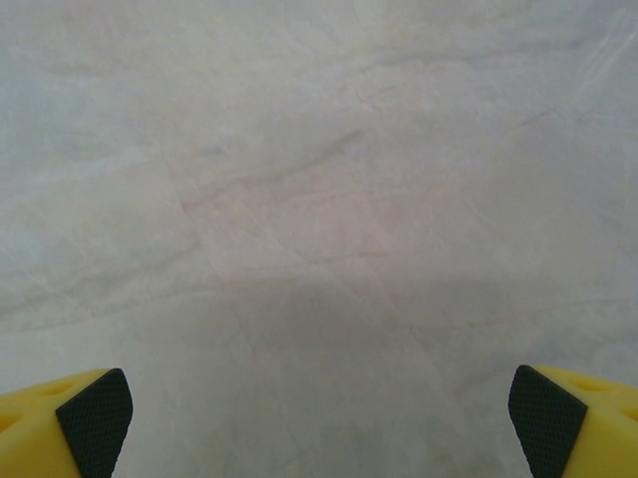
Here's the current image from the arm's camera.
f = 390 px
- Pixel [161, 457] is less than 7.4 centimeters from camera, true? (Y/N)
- N
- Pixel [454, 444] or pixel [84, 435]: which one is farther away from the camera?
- That would be pixel [454, 444].
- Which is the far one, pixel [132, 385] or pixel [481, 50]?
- The farther one is pixel [481, 50].
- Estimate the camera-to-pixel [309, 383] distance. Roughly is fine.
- 14 centimeters, roughly.
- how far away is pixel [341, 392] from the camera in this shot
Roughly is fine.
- 14 centimeters.
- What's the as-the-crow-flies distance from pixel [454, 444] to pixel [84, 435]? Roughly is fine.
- Close to 11 centimeters.
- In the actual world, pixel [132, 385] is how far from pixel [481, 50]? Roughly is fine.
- roughly 25 centimeters
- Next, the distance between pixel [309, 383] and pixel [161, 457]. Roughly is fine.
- Just about 6 centimeters.
